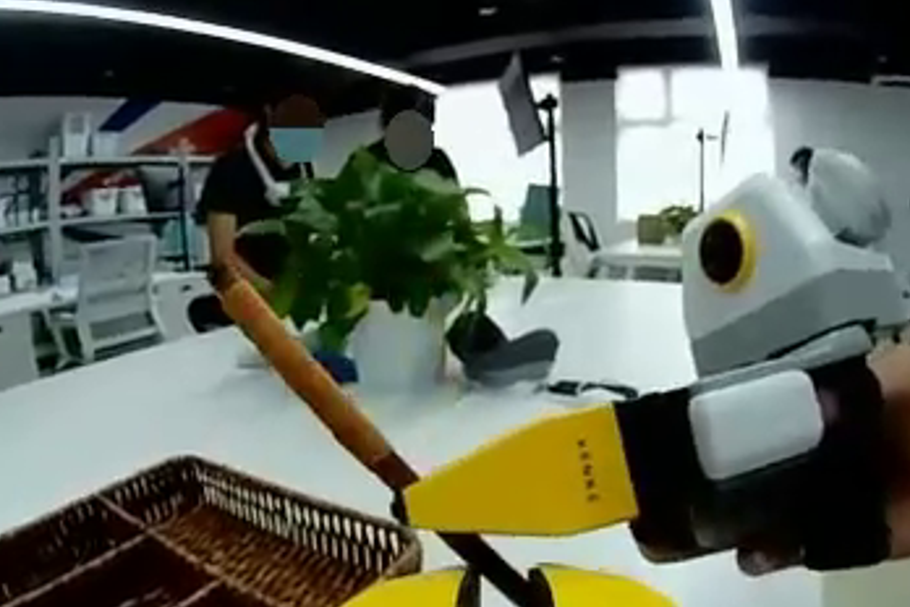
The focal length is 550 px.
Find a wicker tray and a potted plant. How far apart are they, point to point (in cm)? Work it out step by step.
Wicker tray: at (254, 569), depth ≈ 33.6 cm
Potted plant: at (388, 252), depth ≈ 64.6 cm
Difference in the image plane ≈ 26.3 cm
Depth difference = 64.6 - 33.6 = 31.0 cm
Distance = √(difference in the image plane² + depth difference²) = √(26.3² + 31.0²) = 40.7 cm
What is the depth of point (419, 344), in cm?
72.9
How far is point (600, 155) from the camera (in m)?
4.907
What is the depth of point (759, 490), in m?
0.124
